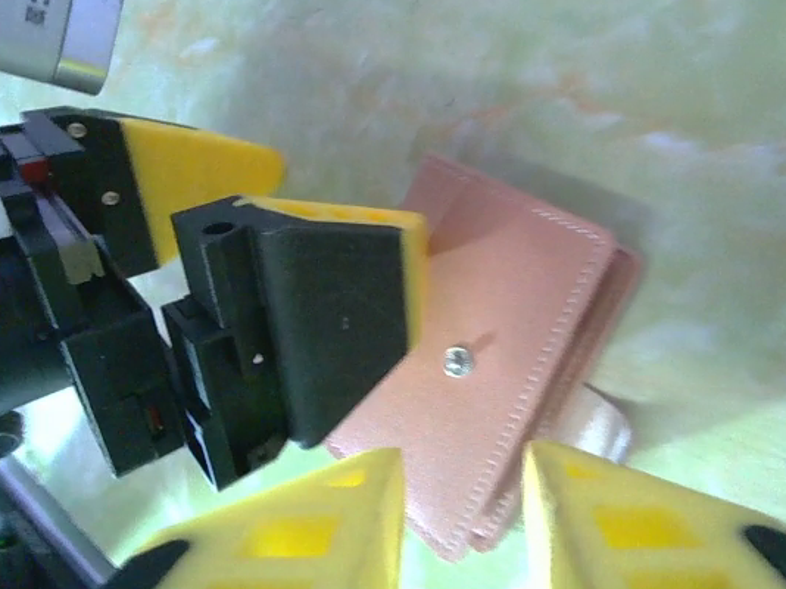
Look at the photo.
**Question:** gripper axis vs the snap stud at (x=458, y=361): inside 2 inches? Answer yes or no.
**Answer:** Yes.

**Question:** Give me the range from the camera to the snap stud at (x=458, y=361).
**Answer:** Approx. 6.8 inches.

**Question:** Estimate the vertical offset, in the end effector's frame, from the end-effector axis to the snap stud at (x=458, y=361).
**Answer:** 1.3 inches down.

